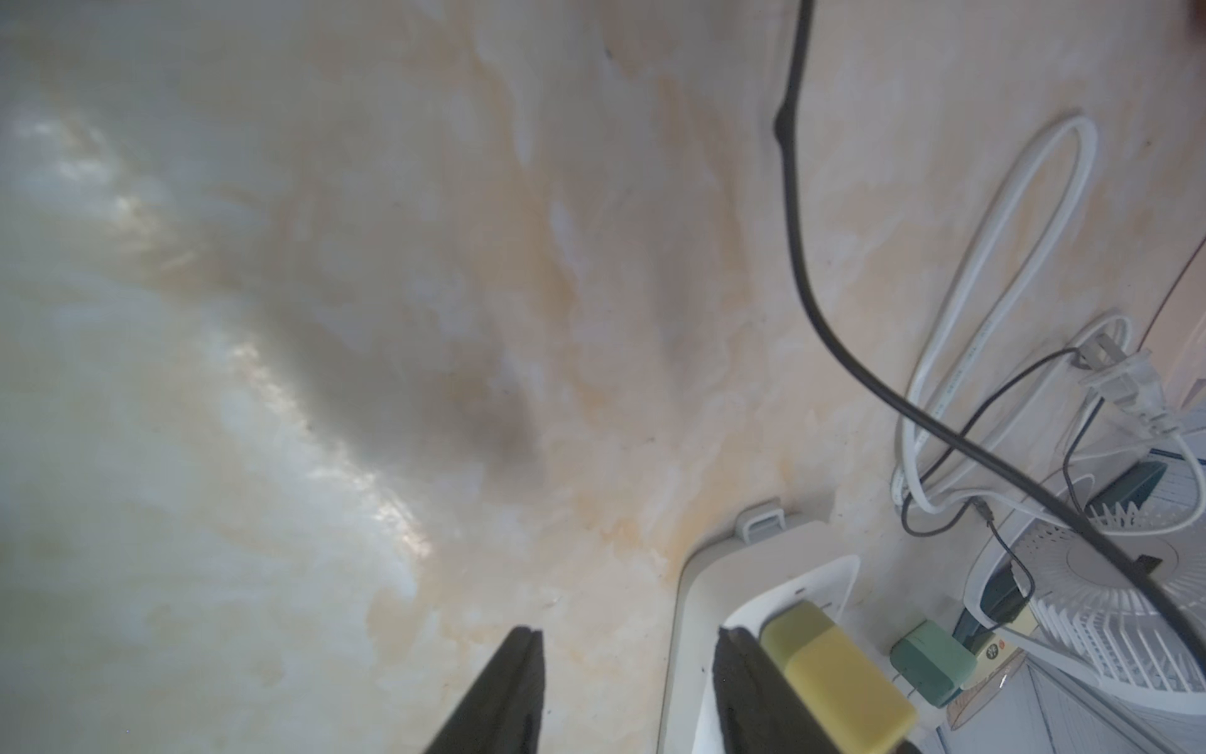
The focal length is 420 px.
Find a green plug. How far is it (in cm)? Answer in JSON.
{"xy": [933, 663], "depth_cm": 32.4}
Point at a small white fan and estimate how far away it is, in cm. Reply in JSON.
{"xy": [1110, 587], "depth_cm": 28.8}
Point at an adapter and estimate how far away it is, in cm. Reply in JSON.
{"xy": [835, 672], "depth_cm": 15.0}
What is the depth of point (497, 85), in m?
0.079
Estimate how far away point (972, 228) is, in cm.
16.4
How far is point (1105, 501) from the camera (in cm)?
44.2
